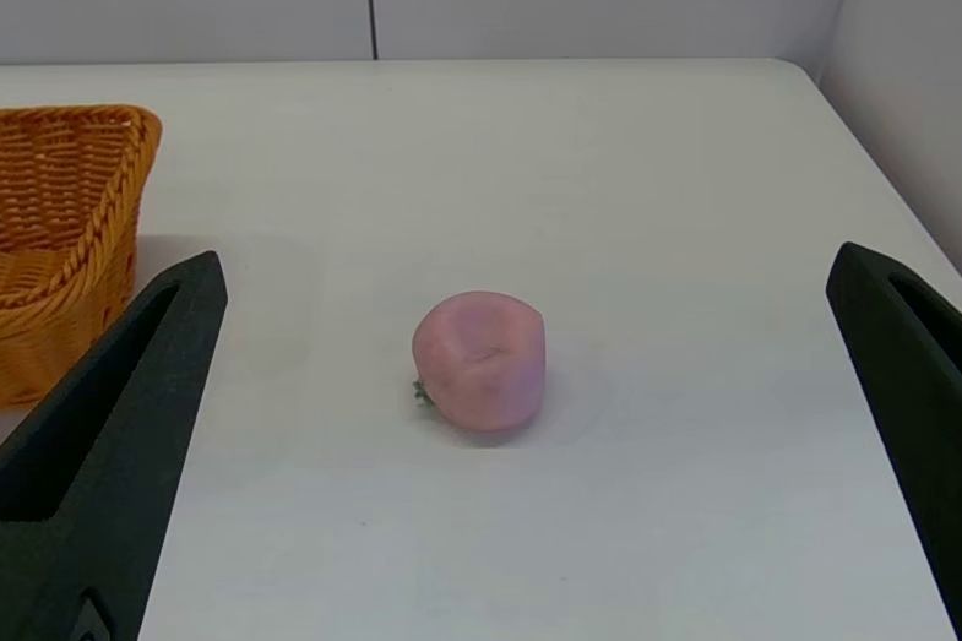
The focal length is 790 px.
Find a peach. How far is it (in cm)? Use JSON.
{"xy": [481, 330], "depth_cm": 35.4}
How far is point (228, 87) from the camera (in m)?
0.686
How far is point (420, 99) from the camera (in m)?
0.649
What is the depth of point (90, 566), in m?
0.077
